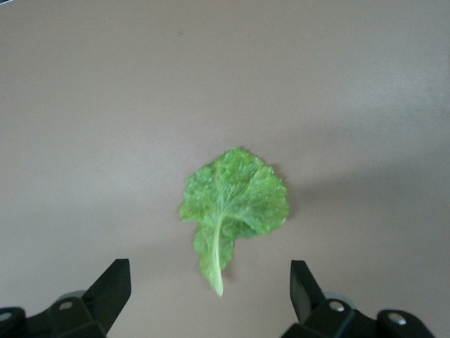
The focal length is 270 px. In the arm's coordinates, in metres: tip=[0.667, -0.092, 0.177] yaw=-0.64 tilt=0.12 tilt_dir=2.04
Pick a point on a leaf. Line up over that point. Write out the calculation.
Leaf: pixel (235, 196)
Where the gripper would land: (233, 219)
Offset right in the image ≈ 0.003 m
Offset up in the image ≈ 0.027 m
Image right, in the arm's axes = (cos(yaw), sin(yaw)) = (cos(-0.64), sin(-0.64)) = (0.802, -0.597)
Image up, in the arm's axes = (-sin(yaw), cos(yaw)) = (0.597, 0.802)
Move = offset right · image right + offset up · image up = 0.003 · (0.802, -0.597) + 0.027 · (0.597, 0.802) = (0.019, 0.020) m
Target = tip + move = (0.667, -0.092) + (0.019, 0.020) = (0.686, -0.072) m
Distance to move = √(0.019² + 0.020²) = 0.028 m
Lined up before moving (within 0.02 m)? 0.028 ≥ 0.02, so no
